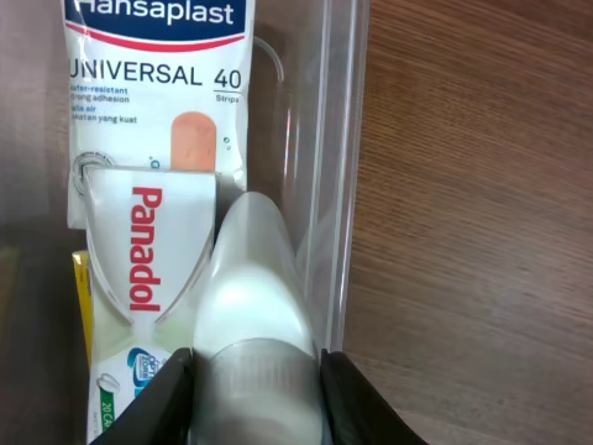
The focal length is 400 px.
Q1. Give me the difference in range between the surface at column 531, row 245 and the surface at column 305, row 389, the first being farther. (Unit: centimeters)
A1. 16.3

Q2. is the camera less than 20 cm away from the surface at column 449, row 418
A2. Nope.

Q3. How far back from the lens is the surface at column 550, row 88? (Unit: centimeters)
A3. 23.8

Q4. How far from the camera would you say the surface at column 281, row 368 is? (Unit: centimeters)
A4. 8.2

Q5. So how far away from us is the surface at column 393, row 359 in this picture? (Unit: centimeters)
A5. 24.0

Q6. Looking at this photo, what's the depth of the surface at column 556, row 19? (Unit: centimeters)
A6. 23.4

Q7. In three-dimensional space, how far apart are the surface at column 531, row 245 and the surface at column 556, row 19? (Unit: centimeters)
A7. 12.9

